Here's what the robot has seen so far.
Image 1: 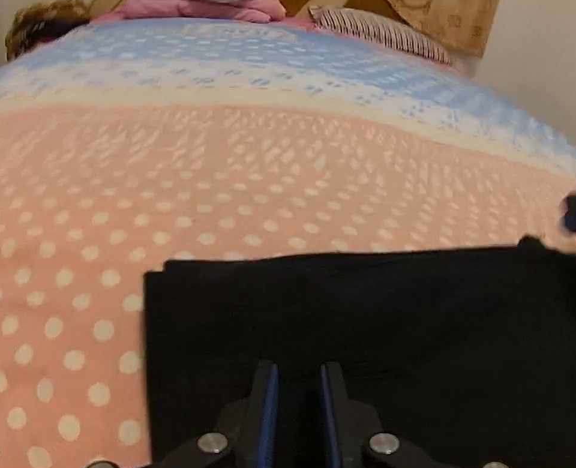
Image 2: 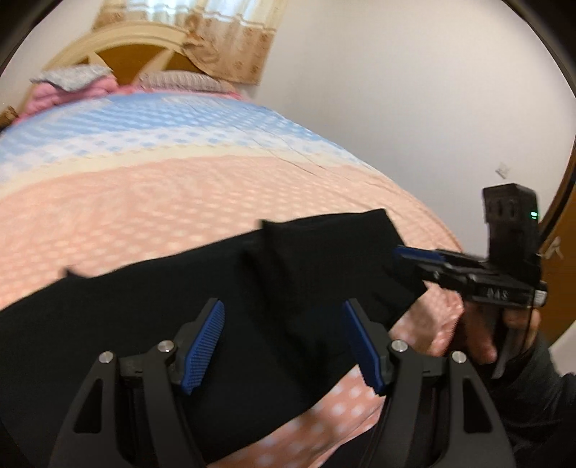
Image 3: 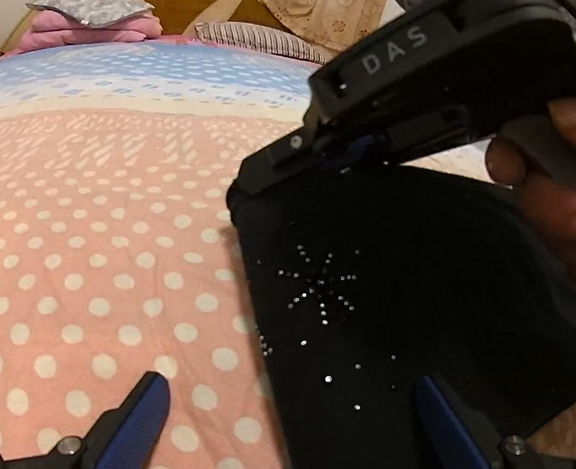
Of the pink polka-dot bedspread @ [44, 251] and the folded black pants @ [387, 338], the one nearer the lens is the folded black pants.
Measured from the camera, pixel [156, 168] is 26.8 cm away.
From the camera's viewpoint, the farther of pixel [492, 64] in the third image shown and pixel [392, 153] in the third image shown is pixel [392, 153] in the third image shown.
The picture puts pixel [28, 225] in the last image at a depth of 17.1 cm.
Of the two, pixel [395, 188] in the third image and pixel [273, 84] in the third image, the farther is pixel [273, 84] in the third image.
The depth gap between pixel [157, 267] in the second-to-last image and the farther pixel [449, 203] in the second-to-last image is 90.2 cm.
